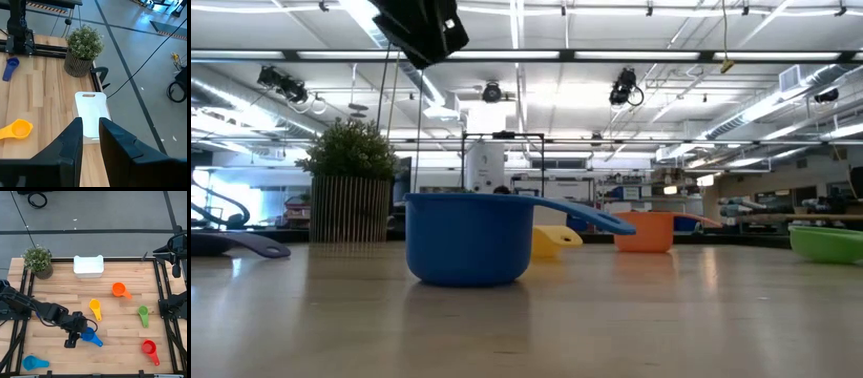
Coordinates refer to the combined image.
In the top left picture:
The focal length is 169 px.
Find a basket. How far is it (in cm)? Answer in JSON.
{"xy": [90, 117], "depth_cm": 65.2}
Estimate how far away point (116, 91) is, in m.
2.124
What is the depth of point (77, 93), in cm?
67.9
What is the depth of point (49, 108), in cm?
69.3
